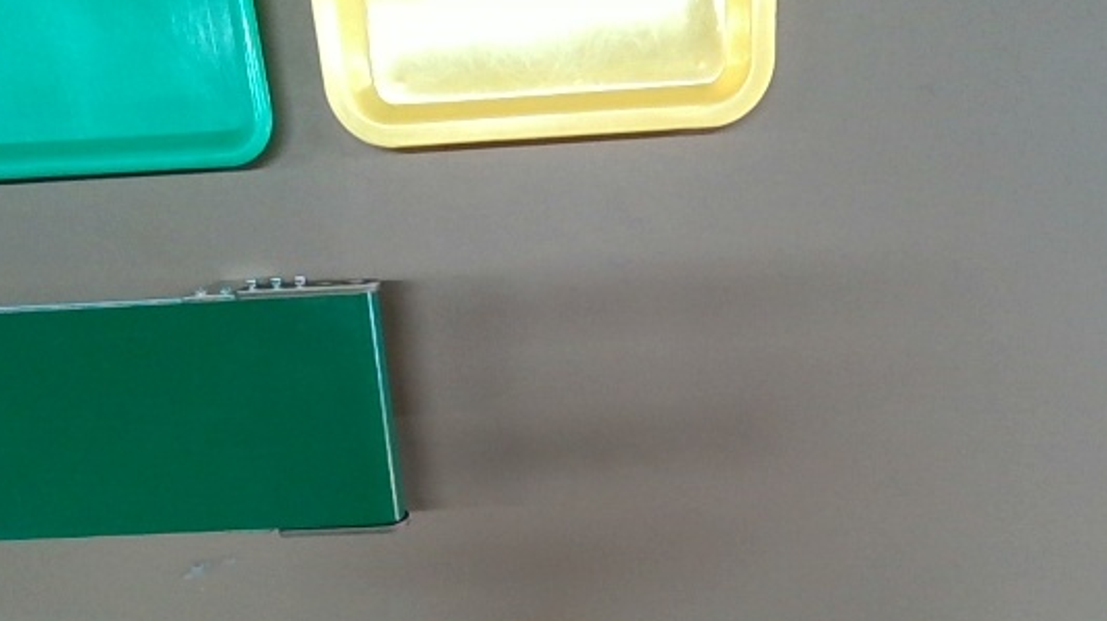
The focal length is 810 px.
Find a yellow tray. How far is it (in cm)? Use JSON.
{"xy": [470, 32], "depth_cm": 48.4}
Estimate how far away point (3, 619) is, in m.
0.62
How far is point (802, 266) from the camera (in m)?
0.53
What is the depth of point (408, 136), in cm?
48.2
